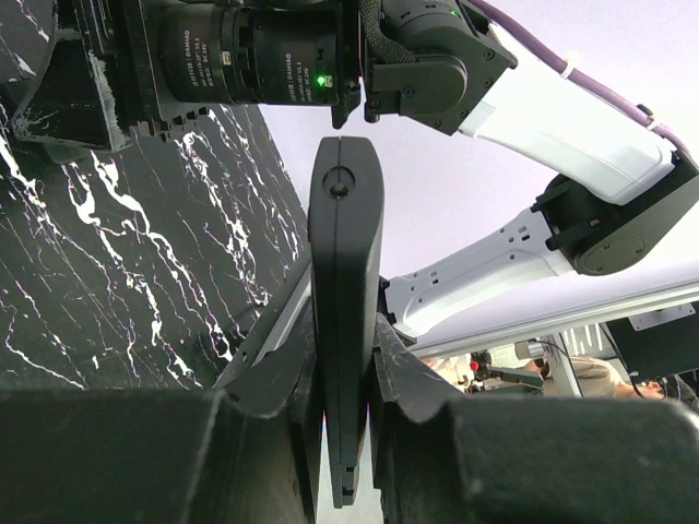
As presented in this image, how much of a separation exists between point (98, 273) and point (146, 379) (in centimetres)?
8.5

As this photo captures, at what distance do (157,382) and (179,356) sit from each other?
0.113 ft

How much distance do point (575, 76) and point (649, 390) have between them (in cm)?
84.3

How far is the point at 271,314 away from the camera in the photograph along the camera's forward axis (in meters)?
0.529

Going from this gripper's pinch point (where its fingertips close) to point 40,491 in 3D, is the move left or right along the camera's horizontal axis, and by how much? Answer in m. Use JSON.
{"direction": "left", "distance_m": 0.020}

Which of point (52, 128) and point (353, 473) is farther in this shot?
point (52, 128)

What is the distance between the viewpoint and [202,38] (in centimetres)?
23.6

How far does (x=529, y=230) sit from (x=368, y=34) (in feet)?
0.879

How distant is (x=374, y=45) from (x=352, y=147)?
0.554ft

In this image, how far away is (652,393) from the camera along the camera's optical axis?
0.871 metres

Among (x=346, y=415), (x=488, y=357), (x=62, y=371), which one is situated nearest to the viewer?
(x=346, y=415)

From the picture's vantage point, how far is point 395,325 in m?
0.487

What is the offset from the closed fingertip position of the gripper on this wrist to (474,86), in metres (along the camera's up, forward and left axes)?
(0.124, 0.099, -0.074)

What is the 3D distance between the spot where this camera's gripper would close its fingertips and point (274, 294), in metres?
0.413

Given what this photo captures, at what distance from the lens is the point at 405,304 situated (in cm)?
48.4

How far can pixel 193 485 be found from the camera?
3.3 centimetres

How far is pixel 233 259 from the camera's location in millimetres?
477

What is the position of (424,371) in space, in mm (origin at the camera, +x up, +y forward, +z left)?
(-23, 92, -16)

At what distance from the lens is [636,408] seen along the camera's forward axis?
3.4 cm

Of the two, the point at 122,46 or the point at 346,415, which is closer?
the point at 346,415

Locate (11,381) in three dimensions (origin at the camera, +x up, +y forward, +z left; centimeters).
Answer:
(-6.2, 22.6, 18.2)

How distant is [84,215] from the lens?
302 mm

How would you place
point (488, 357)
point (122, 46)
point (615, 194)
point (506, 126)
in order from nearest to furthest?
point (122, 46) < point (506, 126) < point (615, 194) < point (488, 357)

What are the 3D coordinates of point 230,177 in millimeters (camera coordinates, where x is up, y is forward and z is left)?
(111, 531, 150)

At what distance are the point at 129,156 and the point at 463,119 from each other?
28.0 cm

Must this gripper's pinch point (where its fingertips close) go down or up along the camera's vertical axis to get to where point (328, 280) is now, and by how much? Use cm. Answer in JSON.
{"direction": "up", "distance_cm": 1.7}

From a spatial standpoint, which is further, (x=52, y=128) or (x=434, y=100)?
(x=52, y=128)
